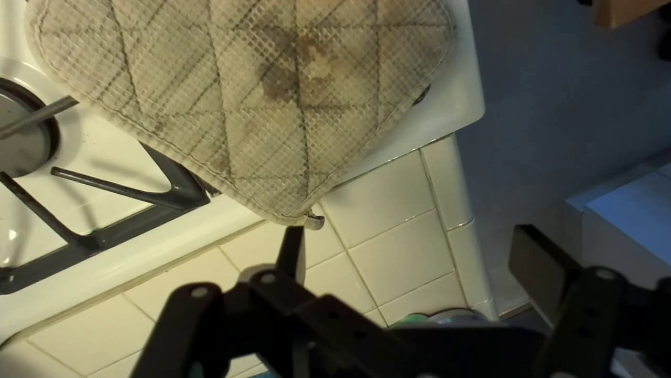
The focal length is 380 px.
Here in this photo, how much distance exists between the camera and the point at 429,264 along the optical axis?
0.472 m

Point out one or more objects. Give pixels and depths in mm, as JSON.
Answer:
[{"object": "beige quilted cloth potholder", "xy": [325, 63], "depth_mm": 235}]

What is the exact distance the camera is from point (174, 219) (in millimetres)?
373

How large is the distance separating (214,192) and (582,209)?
1771mm

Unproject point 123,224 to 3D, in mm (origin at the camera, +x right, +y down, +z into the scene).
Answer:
(-203, 31, 364)

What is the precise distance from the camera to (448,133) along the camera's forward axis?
1.251 ft

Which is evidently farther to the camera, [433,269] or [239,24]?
[433,269]

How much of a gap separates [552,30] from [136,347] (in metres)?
1.529

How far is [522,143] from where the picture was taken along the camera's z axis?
1563 millimetres

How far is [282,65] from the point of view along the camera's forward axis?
235mm

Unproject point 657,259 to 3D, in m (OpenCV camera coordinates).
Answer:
(1.143, 0.244, 1.380)

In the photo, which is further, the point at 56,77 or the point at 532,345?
the point at 56,77

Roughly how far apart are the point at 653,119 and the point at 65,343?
209.1cm

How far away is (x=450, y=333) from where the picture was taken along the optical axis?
0.094 meters

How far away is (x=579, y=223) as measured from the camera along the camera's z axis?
1732 millimetres

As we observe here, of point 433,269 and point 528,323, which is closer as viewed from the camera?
point 433,269

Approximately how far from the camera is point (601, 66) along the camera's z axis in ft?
4.780

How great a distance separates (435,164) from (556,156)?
1485 mm
